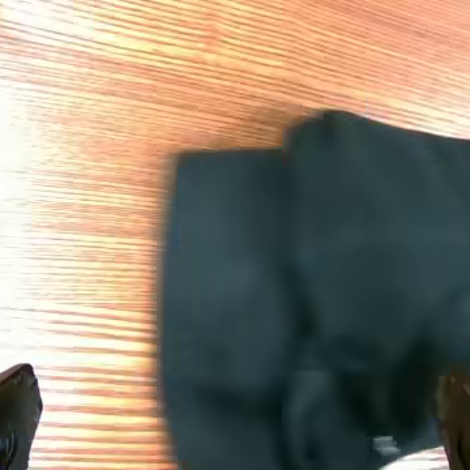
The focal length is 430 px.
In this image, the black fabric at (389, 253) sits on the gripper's right.
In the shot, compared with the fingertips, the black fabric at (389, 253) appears higher.
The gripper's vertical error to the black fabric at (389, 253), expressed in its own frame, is 47 mm down.
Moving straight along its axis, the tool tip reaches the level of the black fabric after 150 mm.
